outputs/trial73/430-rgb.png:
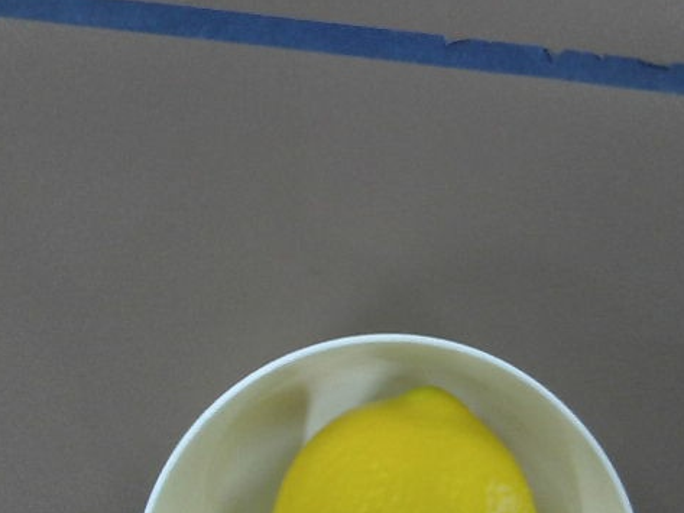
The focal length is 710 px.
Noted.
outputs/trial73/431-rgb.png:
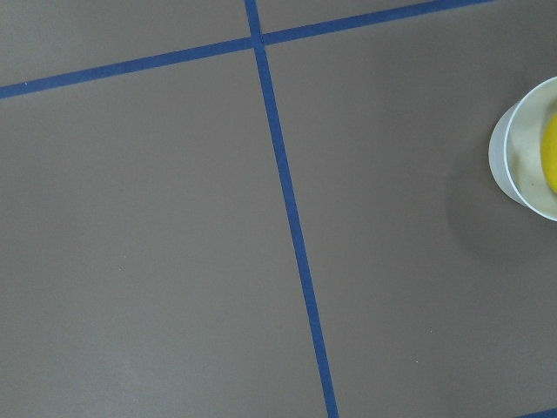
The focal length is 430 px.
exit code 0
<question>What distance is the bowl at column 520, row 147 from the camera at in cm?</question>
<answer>38.5 centimeters.</answer>
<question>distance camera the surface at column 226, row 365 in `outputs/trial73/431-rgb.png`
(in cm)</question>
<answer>39.6 centimeters.</answer>
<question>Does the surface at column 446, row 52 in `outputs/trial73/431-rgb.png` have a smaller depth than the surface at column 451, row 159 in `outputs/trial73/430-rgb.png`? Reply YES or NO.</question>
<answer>NO.</answer>
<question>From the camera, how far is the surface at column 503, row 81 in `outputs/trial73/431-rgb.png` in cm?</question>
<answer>39.1 centimeters.</answer>
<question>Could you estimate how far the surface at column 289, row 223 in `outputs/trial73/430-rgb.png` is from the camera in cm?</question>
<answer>23.0 centimeters.</answer>
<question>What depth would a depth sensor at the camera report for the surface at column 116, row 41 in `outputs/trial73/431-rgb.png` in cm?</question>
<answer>37.5 centimeters.</answer>
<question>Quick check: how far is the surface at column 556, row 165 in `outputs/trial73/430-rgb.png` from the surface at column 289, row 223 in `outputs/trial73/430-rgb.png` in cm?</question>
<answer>8.8 centimeters.</answer>
